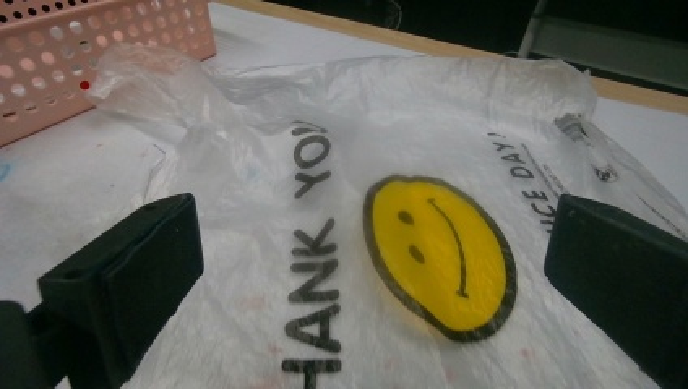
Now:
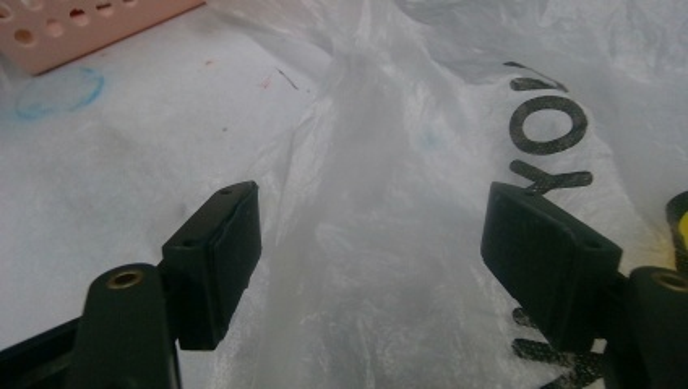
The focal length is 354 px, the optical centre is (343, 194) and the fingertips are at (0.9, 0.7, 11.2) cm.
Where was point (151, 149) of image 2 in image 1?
[54, 205]
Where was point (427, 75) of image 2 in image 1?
[246, 134]
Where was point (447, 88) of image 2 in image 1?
[256, 139]
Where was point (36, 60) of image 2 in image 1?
out of view
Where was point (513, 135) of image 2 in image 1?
[296, 160]
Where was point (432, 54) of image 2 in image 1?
[246, 121]
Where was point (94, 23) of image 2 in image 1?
[2, 127]
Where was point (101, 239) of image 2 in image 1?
[13, 266]
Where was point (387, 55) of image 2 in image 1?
[221, 126]
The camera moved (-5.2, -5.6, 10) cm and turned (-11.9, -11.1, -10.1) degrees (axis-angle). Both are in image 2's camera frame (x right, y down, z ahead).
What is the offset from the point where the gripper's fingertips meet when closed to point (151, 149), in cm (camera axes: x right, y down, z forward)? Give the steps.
Same point in image 1: (54, 205)
Lens distortion: small
Corrected for the turn = (54, 205) rotated by (11.9, 11.1, 10.1) degrees = (156, 93)
Disparity in y = 93 − 149 = -56 px
Pixels from centre = 93 − 194 = -101 px
Depth = (focal length × move down − pixels from centre × move ahead) / disparity = (354 × (-5.6) − (-101) × 10) / (-56) = (-1982.4 − (-1010)) / (-56) = -972.4 / (-56) = 17.4 cm
Right of the camera = (x − centre x) × depth / focal length = (151 − 343) × 17.4 / 354 = -9.4 cm
Down from the camera = (y − centre y) × depth / focal length = (149 − 194) × 17.4 / 354 = -2.2 cm
From the fingertips = (right, down, depth) − fingertips = (-9.4, -2.2, 17.4) − (0.9, 0.7, 11.2) = (-10.3, -2.9, 6.2) cm
If I closed now, would that point be between the fingertips? no
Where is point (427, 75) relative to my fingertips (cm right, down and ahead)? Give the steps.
Same point in image 1: (246, 134)
Lens distortion: small
Corrected for the turn = (246, 134) rotated by (11.9, 11.1, 10.1) degrees = (332, 47)
Disparity in x = 332 − 427 = -95 px
Pixels from centre = 332 − 343 = -11 px
Depth = (focal length × move right − pixels from centre × move ahead) / disparity = (354 × (-5.2) − (-11) × 10) / (-95) = (-1840.8 − (-110)) / (-95) = -1730.8 / (-95) = 18.2 cm
Right of the camera = (x − centre x) × depth / focal length = (427 − 343) × 18.2 / 354 = 4.3 cm
Down from the camera = (y − centre y) × depth / focal length = (75 − 194) × 18.2 / 354 = -6.1 cm
From the fingertips = (right, down, depth) − fingertips = (4.3, -6.1, 18.2) − (0.9, 0.7, 11.2) = (3.4, -6.8, 7.0) cm
If I closed now, would that point be between the fingertips? no
